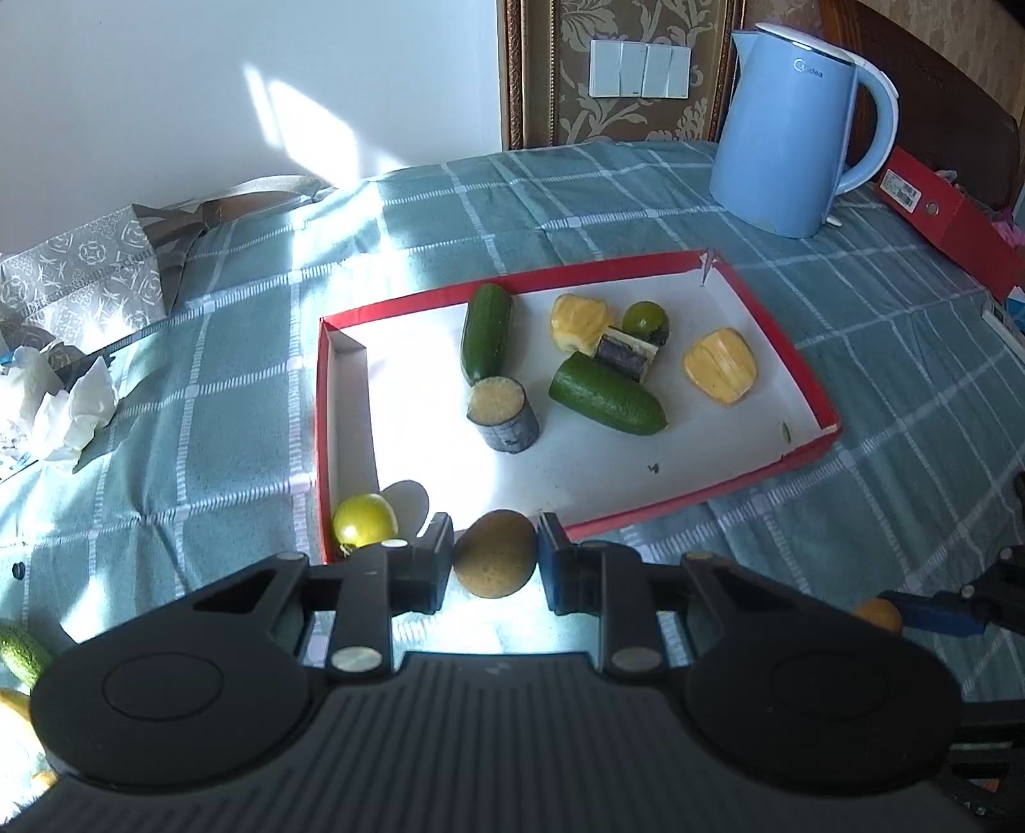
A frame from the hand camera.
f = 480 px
(1) The cucumber located at x=585, y=386: how long in inches? Roughly is fine. Don't use digits.
Solution: three inches
(2) So how far is the blue kettle located at x=777, y=172 from the yellow ridged fruit segment located at x=717, y=362 in inches? Roughly is fine. Don't use digits.
Solution: twelve inches
(3) Is the cucumber located at x=585, y=386's width under 2 inches? Yes or no?
Solution: yes
